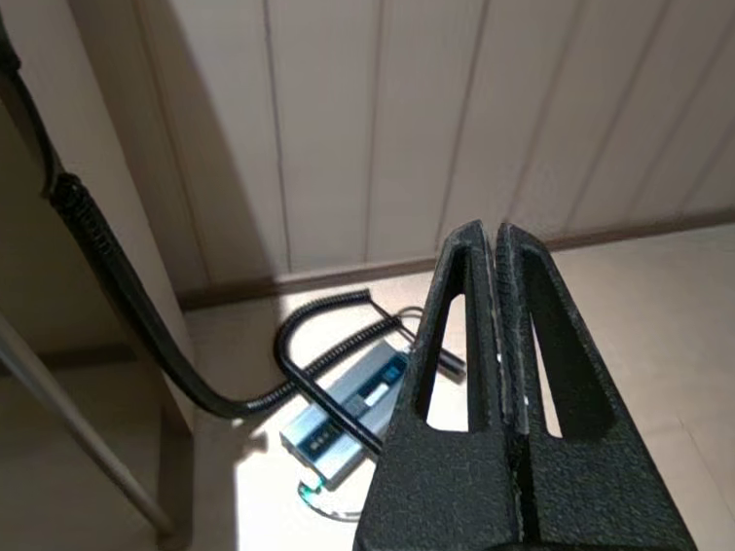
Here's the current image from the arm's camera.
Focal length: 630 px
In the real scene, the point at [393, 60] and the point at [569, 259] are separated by 61.6 cm, point to point.
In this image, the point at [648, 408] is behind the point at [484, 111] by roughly 17.1 cm.
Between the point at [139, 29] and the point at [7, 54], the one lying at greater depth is the point at [139, 29].
